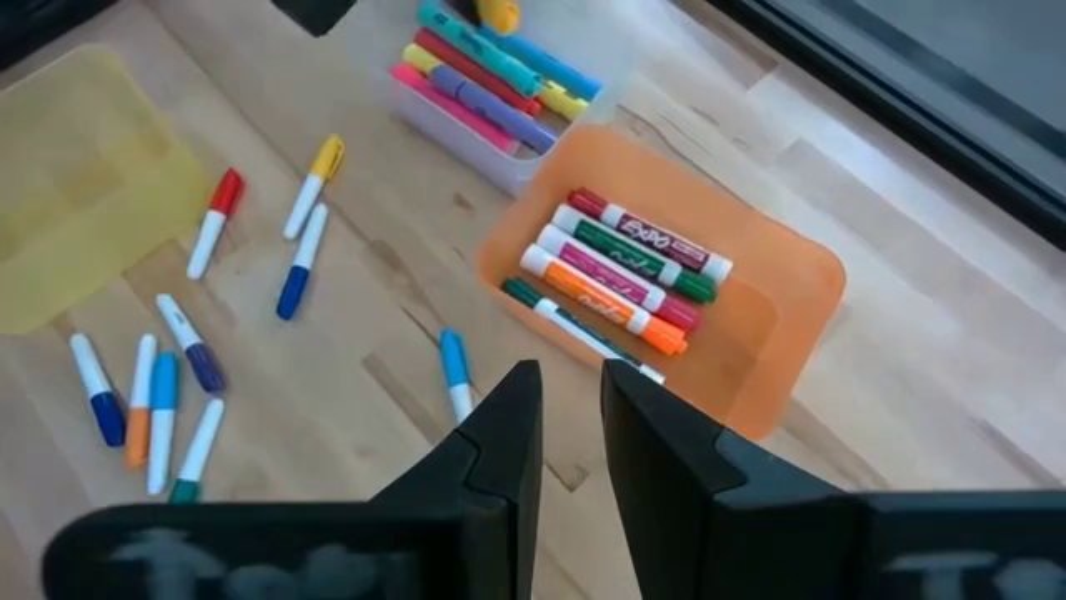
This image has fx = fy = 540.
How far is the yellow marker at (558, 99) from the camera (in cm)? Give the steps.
Physical size ≈ 3.5 cm
Opposite edges: (542, 89), (580, 112)
Size in pixels = sqrt((580 - 542)^2 + (112 - 89)^2) = 44 px
Distance from the camera = focal length * physical size / size in pixels = 540 * 3.5 / 44 = 43.0 cm
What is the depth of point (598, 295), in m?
0.353
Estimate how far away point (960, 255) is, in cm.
37.5
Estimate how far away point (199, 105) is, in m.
0.439
